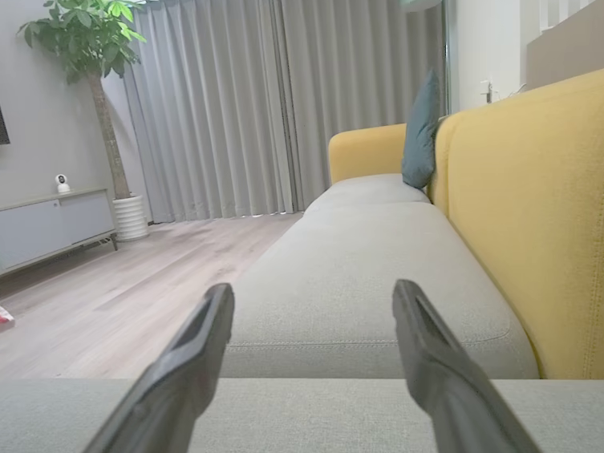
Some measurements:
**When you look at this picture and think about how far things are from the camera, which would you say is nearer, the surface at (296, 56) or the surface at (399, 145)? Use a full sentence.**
Of the surface at (296, 56) and the surface at (399, 145), nearest the camera position is the surface at (399, 145).

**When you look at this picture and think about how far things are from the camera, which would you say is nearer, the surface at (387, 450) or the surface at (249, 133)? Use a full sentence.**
Of the surface at (387, 450) and the surface at (249, 133), nearest the camera position is the surface at (387, 450).

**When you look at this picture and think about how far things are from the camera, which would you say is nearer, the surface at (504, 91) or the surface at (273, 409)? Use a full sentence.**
Of the surface at (504, 91) and the surface at (273, 409), nearest the camera position is the surface at (273, 409).

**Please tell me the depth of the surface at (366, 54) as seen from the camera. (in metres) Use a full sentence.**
The surface at (366, 54) sits 3.51 m from the camera.

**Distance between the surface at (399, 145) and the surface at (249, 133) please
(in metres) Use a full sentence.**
The real-world distance between the surface at (399, 145) and the surface at (249, 133) is approximately 1.64 m.

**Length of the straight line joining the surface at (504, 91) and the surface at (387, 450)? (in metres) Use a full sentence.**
The 3D distance between the surface at (504, 91) and the surface at (387, 450) comes to 1.90 m.

